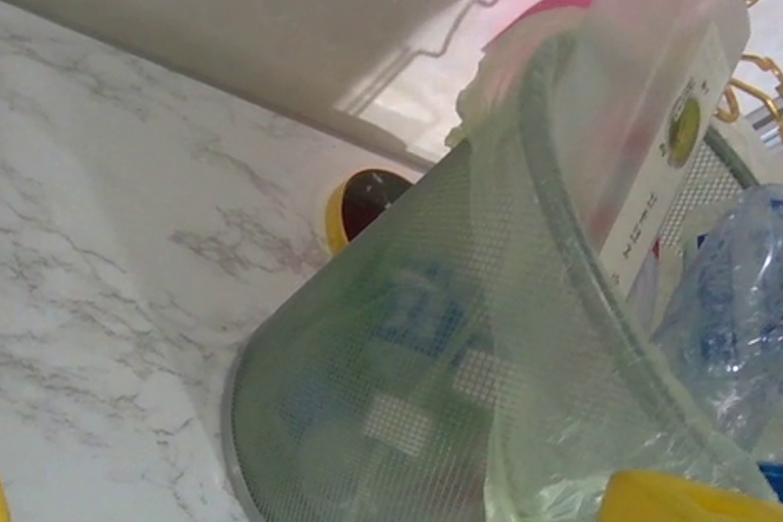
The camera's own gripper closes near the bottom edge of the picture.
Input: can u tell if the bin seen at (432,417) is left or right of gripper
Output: Right.
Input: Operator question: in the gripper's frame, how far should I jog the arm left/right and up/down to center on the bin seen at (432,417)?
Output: Right: 2.2 inches, down: 4.5 inches.
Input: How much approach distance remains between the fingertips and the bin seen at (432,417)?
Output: Approx. 6.1 inches.
